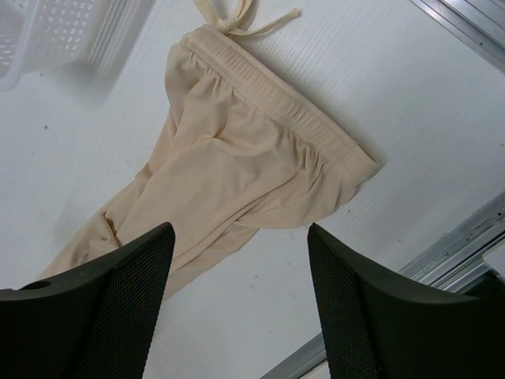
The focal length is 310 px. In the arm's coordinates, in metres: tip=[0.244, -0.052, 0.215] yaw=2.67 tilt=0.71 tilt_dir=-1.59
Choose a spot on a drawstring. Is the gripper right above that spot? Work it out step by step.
Drawstring: pixel (229, 27)
Spot straight below the gripper: (310, 166)
Gap right in the image ≈ -0.091 m
Gap up in the image ≈ 0.138 m
Image right, in the arm's axes = (cos(yaw), sin(yaw)) = (cos(2.67), sin(2.67)) = (-0.891, 0.454)
Image up, in the arm's axes = (-sin(yaw), cos(yaw)) = (-0.454, -0.891)
Move = gap right · image right + gap up · image up = -0.091 · (-0.891, 0.454) + 0.138 · (-0.454, -0.891) = (0.018, -0.164) m
New position = tip + move = (0.244, -0.052) + (0.018, -0.164) = (0.262, -0.216) m
Length of the move = √(0.018² + (-0.164)²) = 0.165 m
Lined up (within 0.02 m)? 0.165 ≥ 0.02, so no
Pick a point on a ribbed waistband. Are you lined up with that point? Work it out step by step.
Ribbed waistband: pixel (282, 104)
Spot straight below the gripper: (310, 166)
Gap right in the image ≈ -0.022 m
Gap up in the image ≈ 0.061 m
Image right, in the arm's axes = (cos(yaw), sin(yaw)) = (cos(2.67), sin(2.67)) = (-0.891, 0.454)
Image up, in the arm's axes = (-sin(yaw), cos(yaw)) = (-0.454, -0.891)
Move = gap right · image right + gap up · image up = -0.022 · (-0.891, 0.454) + 0.061 · (-0.454, -0.891) = (-0.008, -0.064) m
New position = tip + move = (0.244, -0.052) + (-0.008, -0.064) = (0.236, -0.116) m
Length of the move = √((-0.008)² + (-0.064)²) = 0.064 m
Lined up (within 0.02 m)? 0.064 ≥ 0.02, so no
